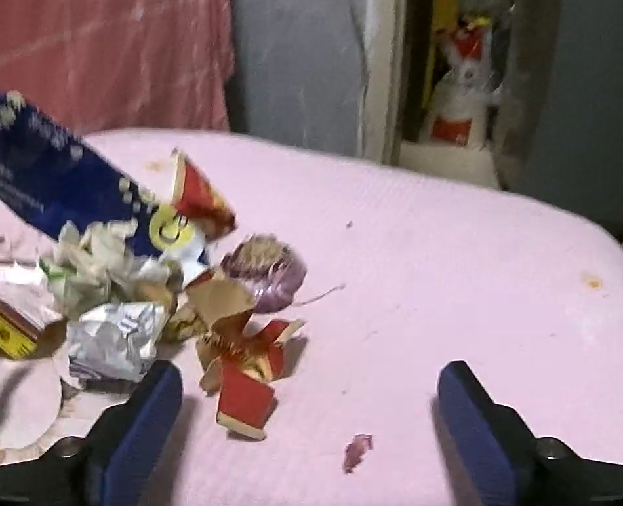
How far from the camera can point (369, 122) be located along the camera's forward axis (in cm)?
65.5

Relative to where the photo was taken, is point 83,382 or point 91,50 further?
point 91,50

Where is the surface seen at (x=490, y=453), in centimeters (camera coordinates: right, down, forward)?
(4.0, 4.4, 7.5)

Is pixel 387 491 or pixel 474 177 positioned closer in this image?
pixel 387 491

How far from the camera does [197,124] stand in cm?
54.5

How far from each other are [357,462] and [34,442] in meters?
0.110

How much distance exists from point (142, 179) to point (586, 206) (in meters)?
1.120

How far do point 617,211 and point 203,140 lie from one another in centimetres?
112.5

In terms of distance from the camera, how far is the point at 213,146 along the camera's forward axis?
0.287 meters

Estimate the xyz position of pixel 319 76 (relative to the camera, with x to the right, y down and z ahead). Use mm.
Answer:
(13, -291, 621)

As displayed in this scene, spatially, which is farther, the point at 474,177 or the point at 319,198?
the point at 474,177

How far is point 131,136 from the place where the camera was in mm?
301

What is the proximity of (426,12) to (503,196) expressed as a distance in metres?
1.282

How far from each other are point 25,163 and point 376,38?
563 millimetres

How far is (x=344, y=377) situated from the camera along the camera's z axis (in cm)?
13.9

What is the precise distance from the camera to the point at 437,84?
139.2cm

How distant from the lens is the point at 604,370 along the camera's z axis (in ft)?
0.430

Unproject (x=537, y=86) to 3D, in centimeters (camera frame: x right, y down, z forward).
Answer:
(58.7, -43.4, 86.6)

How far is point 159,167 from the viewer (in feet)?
0.847

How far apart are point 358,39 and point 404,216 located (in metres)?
0.466

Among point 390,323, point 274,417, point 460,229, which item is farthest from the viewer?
point 460,229

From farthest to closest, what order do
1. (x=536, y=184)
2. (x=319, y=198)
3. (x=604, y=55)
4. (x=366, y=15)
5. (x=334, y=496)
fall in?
(x=536, y=184) → (x=604, y=55) → (x=366, y=15) → (x=319, y=198) → (x=334, y=496)

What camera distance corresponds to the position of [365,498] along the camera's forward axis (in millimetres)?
103
